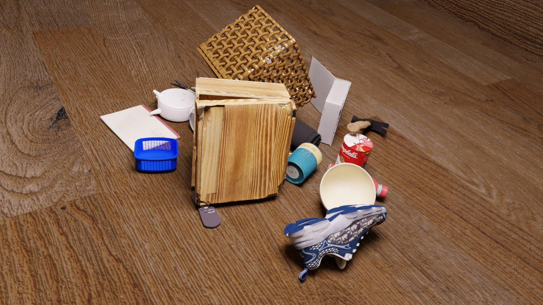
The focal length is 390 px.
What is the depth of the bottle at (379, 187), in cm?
110.9
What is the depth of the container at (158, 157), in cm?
106.9
